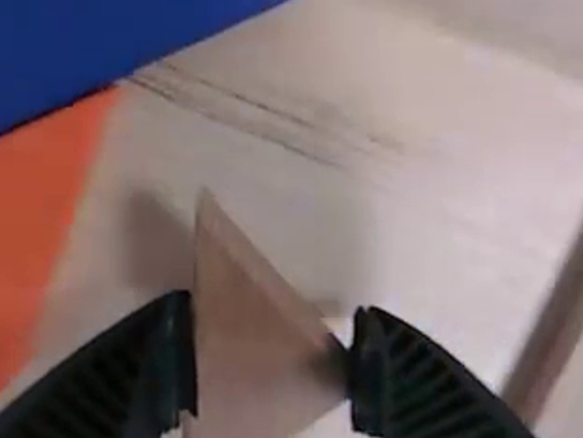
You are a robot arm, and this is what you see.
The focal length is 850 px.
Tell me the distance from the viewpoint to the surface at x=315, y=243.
Approx. 5.9 inches.
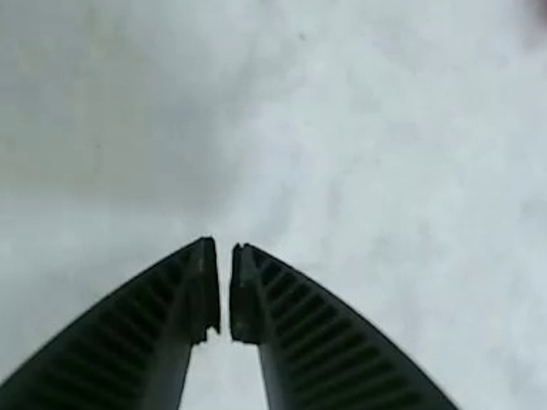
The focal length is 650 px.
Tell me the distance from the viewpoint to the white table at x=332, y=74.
Approx. 5.2 inches.
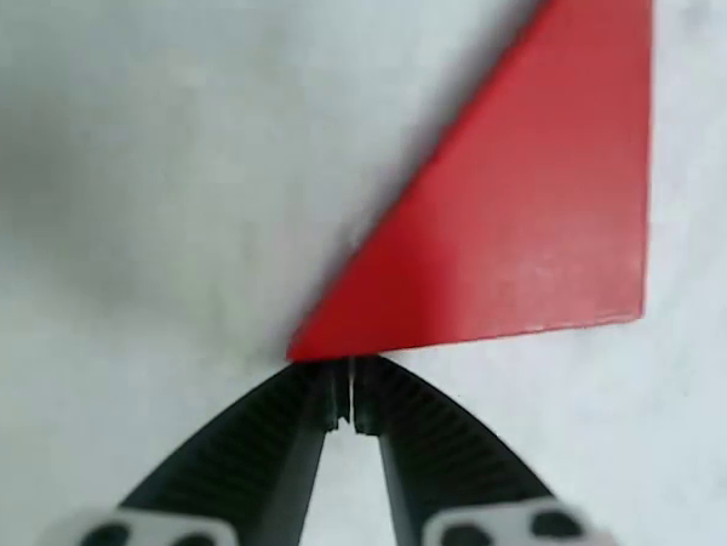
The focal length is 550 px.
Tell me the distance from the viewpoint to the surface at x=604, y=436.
Approx. 5.3 inches.
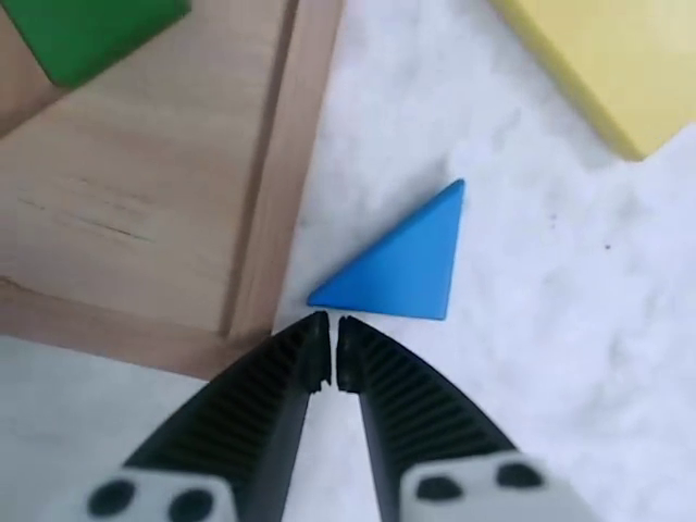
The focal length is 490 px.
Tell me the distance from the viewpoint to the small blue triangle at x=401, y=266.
Approx. 5.0 inches.
